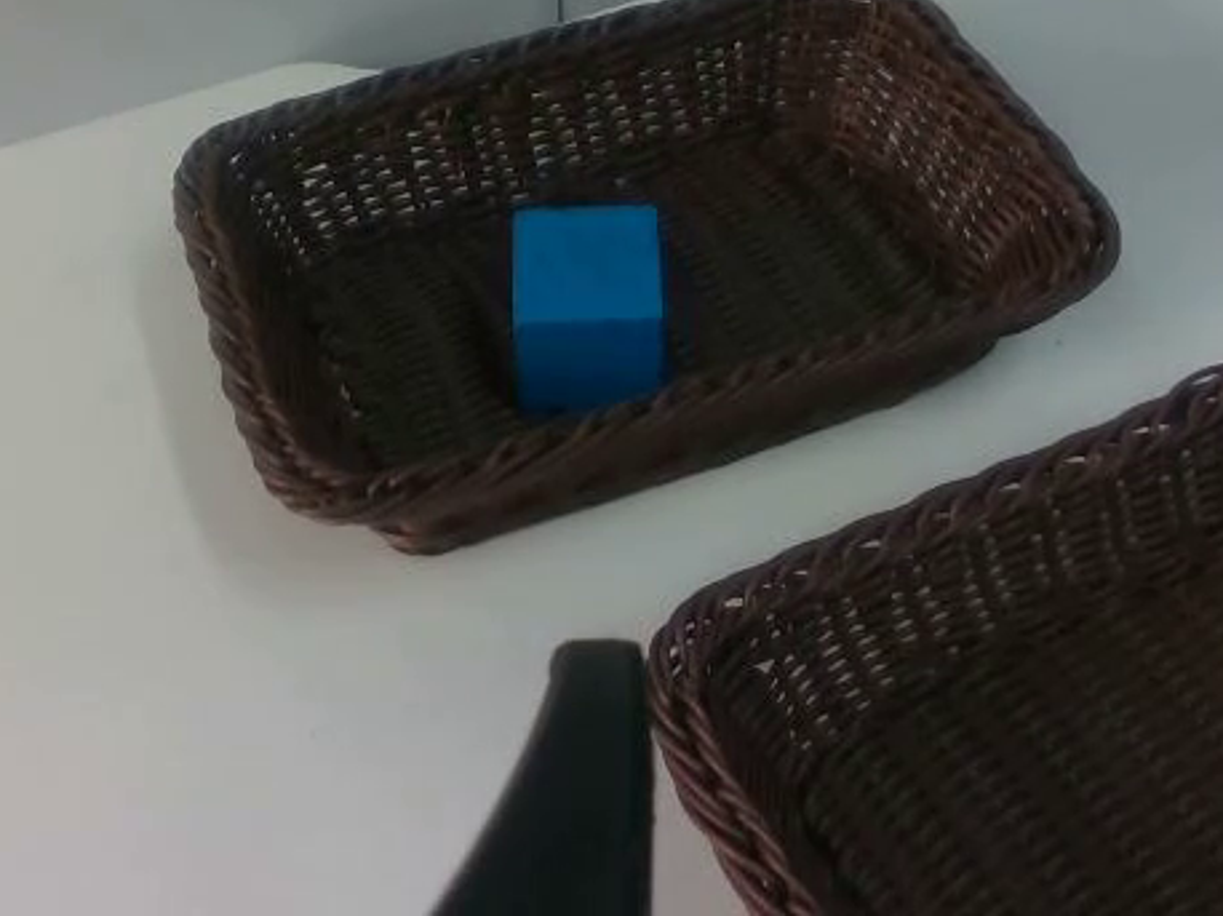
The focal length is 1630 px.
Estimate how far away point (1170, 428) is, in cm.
49.1
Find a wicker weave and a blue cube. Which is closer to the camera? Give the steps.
Wicker weave: pixel (869, 214), depth ≈ 62.5 cm
Blue cube: pixel (586, 263), depth ≈ 54.1 cm
Comparison: 54.1 < 62.5
Answer: blue cube
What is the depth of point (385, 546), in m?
0.552
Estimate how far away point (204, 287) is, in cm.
54.2
